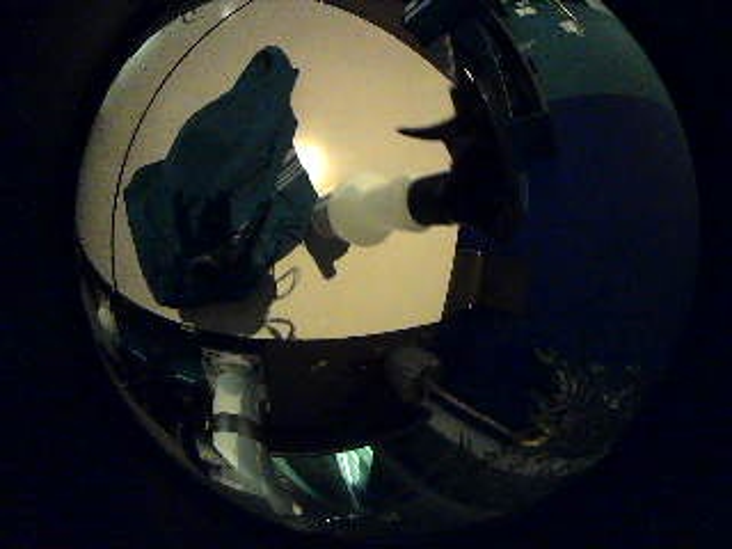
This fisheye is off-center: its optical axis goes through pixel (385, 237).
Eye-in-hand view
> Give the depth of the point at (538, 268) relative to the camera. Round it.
40 inches
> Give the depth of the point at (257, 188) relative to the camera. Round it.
8 inches
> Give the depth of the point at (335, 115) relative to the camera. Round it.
11 inches
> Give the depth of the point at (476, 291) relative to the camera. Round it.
53 inches
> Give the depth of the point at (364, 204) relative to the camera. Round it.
5 inches
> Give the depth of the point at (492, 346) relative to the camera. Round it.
49 inches
